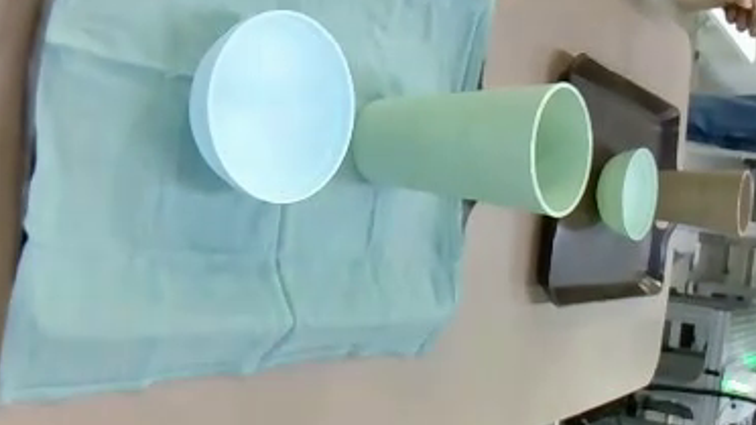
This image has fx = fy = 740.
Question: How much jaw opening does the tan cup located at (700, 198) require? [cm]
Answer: 7.7 cm

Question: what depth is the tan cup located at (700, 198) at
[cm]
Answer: 94.6 cm

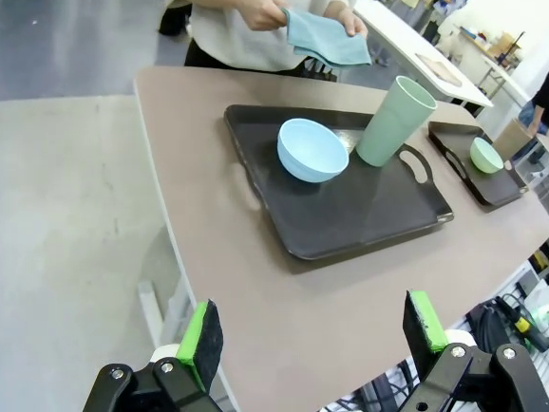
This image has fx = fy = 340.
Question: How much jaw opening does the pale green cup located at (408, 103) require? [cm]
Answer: 7.4 cm

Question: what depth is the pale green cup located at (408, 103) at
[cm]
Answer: 52.6 cm

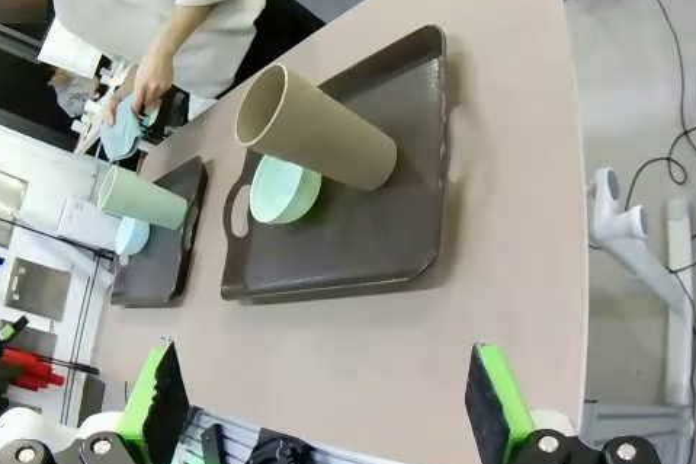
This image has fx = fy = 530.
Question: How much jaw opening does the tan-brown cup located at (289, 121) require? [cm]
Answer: 6.9 cm

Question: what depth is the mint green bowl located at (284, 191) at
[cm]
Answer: 62.8 cm

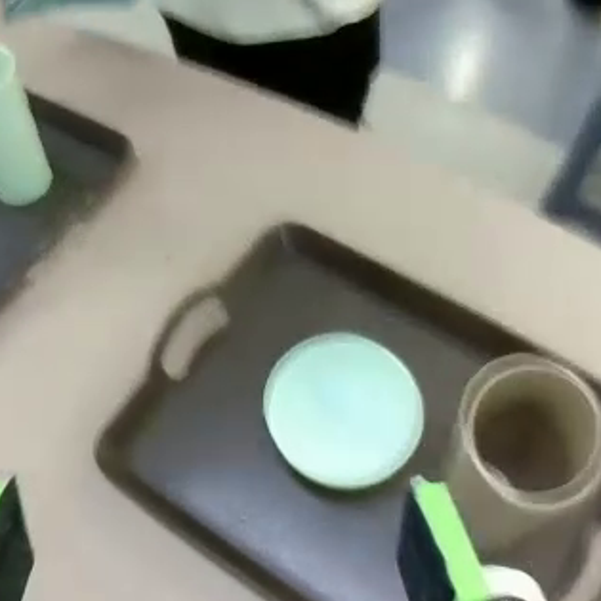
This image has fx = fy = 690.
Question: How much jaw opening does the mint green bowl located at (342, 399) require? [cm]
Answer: 11.1 cm

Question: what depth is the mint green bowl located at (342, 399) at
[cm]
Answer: 50.5 cm

